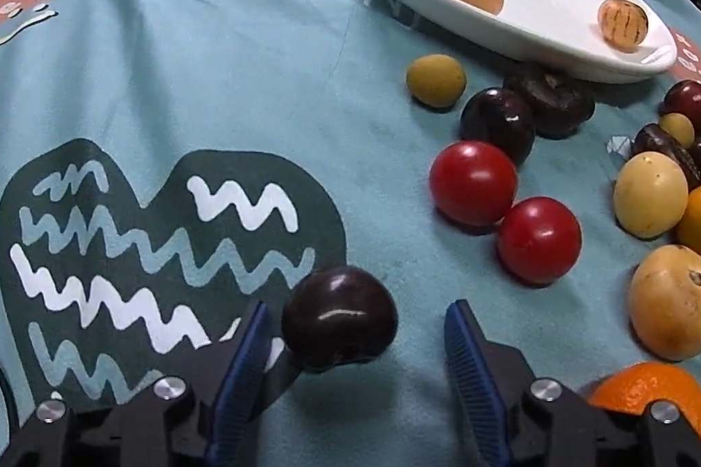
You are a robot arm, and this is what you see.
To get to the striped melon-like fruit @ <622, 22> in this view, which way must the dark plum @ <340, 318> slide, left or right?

right

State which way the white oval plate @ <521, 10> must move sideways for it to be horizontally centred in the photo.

left

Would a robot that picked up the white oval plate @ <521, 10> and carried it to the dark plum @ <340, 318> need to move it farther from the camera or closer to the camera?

closer

